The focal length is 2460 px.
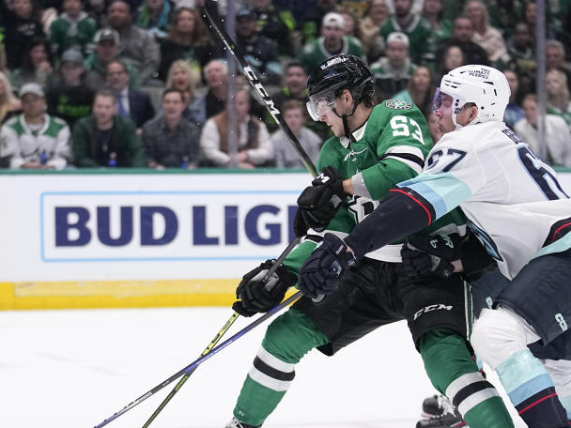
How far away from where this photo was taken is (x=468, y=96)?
21.1ft

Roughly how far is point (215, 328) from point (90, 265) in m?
2.18

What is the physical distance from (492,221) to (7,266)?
9637 mm

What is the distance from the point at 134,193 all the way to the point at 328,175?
9471 millimetres

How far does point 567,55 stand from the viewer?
16646 millimetres

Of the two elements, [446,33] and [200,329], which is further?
[446,33]

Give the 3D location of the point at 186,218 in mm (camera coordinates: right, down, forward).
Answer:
(-642, 27, 15952)

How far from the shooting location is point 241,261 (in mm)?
16017

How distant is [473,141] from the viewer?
6153mm

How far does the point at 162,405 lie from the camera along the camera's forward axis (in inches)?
280

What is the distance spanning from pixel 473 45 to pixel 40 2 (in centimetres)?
288

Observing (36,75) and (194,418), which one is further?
(36,75)

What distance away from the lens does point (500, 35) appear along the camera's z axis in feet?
54.2

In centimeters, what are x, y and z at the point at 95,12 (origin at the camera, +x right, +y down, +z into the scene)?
(-124, -131, 1602)

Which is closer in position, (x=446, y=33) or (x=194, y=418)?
(x=194, y=418)

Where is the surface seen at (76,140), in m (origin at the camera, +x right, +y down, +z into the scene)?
(-1.33, -0.47, 15.64)

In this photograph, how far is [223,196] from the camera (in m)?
16.0

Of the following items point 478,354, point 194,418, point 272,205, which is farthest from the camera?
point 272,205

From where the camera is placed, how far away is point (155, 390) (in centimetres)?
688

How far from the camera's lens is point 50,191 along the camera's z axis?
15.7 m

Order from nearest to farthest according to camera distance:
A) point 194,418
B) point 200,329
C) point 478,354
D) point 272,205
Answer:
point 478,354, point 194,418, point 200,329, point 272,205

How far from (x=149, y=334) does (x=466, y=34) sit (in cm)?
423

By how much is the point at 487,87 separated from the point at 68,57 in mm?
9528
